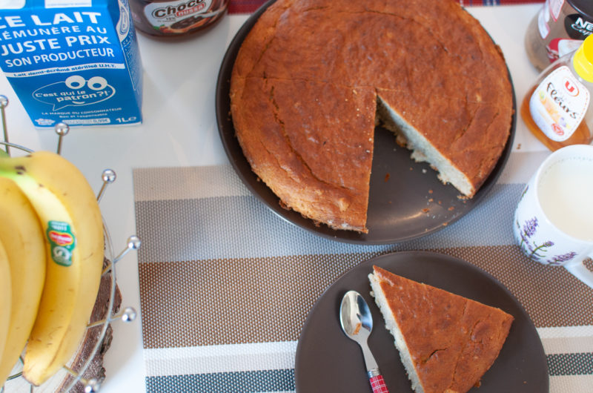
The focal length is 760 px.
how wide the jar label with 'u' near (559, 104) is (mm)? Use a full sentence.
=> To fit around the jar label with 'u' near (559, 104), the fingers should spread 49 mm.
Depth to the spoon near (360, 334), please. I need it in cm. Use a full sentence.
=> Measured from the camera, the spoon near (360, 334) is 61.2 cm away.
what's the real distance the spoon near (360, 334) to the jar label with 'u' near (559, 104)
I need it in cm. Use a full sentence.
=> The distance separating the spoon near (360, 334) and the jar label with 'u' near (559, 104) is roughly 25.8 cm.
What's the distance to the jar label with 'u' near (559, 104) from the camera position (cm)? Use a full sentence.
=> From the lens, the jar label with 'u' near (559, 104) is about 65.0 cm away.
